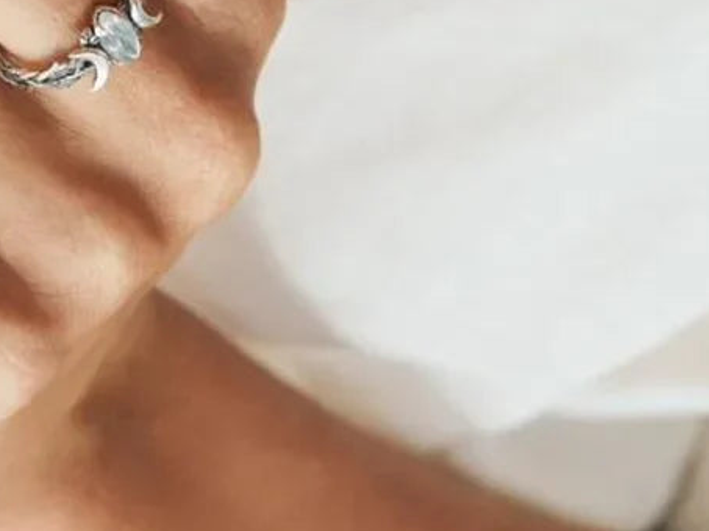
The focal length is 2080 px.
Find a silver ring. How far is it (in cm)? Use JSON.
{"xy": [92, 44], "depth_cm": 23.9}
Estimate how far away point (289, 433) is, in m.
0.33
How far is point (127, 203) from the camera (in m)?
0.26
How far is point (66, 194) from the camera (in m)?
0.25
